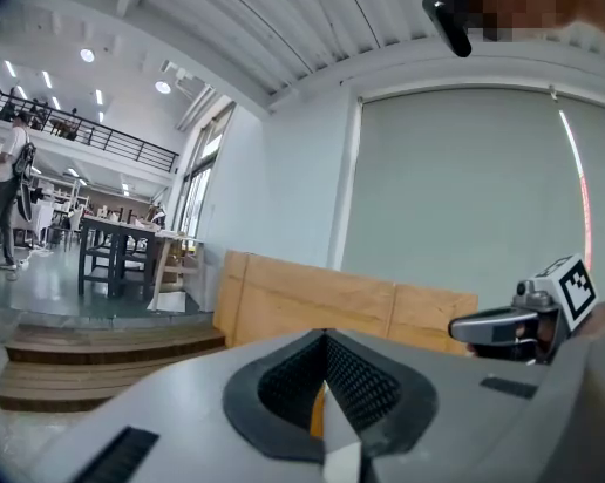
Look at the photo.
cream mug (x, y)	Can't see any cream mug.
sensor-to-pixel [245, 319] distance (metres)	1.46
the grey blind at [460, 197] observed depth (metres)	0.82
